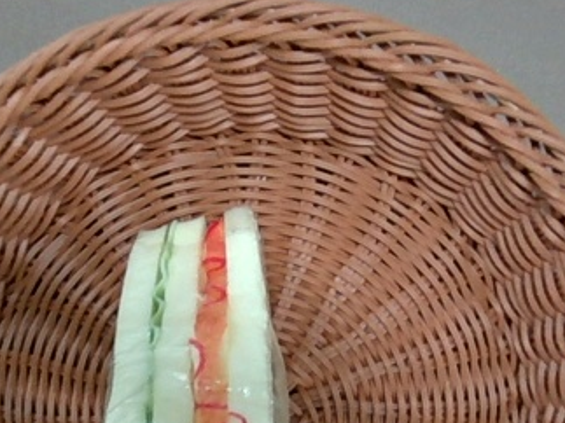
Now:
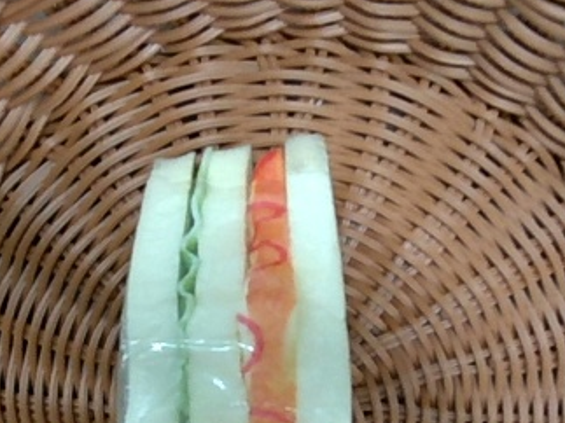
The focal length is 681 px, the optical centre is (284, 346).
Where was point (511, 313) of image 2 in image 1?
[420, 324]
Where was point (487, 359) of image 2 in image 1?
[405, 360]
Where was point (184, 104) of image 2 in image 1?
[163, 185]
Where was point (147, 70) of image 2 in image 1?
[134, 162]
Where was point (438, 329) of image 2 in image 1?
[365, 340]
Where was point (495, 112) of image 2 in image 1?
[395, 177]
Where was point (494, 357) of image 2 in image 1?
[410, 358]
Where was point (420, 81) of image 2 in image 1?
[338, 157]
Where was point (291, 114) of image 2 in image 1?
[243, 188]
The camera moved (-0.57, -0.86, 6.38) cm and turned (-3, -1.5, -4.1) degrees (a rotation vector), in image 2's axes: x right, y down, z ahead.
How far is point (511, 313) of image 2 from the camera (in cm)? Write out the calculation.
Same point in image 1: (420, 324)
Lens distortion: small
With the camera's turn undone = (420, 324) rotated by (3, 1.5, 4.1) degrees = (442, 299)
Shift in x = 442 - 511 = -69 px
Pixels from centre = 442 - 284 = 158 px
Depth = (focal length * move right - pixels from centre * move ahead) / shift = (681 * (-0.57) - 158 * 6.38) / (-69) = (-388.17 - 1008.04) / (-69) = -1396.21 / (-69) = 20.2 cm
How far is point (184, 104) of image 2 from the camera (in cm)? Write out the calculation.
Same point in image 1: (163, 185)
Lens distortion: small
With the camera's turn undone = (163, 185) rotated by (3, 1.5, 4.1) degrees = (193, 140)
Shift in y = 140 - 104 = 36 px
Pixels from centre = 140 - 346 = -206 px
Depth = (focal length * move down - pixels from centre * move ahead) / shift = (681 * (-0.86) - (-206) * 6.38) / 36 = (-585.66 - (-1314.28)) / 36 = 728.62 / 36 = 20.2 cm
